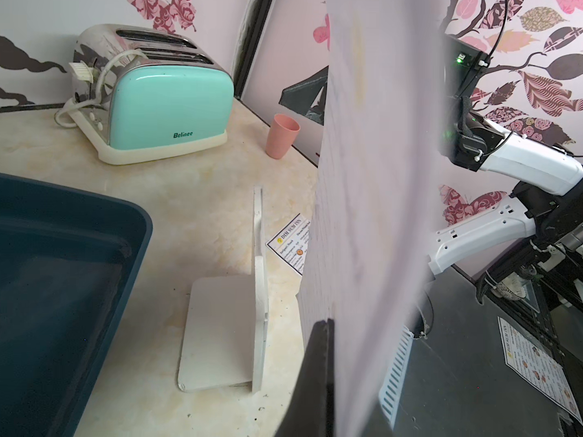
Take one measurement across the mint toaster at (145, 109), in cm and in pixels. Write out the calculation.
Real size ≈ 25.3 cm
Edges: (137, 162), (158, 31)
Size in the image = √((158 - 137)² + (162 - 31)²) = 133 px
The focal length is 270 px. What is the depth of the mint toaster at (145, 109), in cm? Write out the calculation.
Depth = focal length × real size / size in the image = 270 × 25.3 / 133 = 51.4 cm
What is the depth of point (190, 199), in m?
0.55
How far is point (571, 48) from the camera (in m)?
0.59
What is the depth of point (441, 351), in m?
0.58
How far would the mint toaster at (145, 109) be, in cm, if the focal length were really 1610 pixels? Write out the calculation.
Depth = focal length × real size / size in the image = 1610 × 25.3 / 133 = 306.3 cm
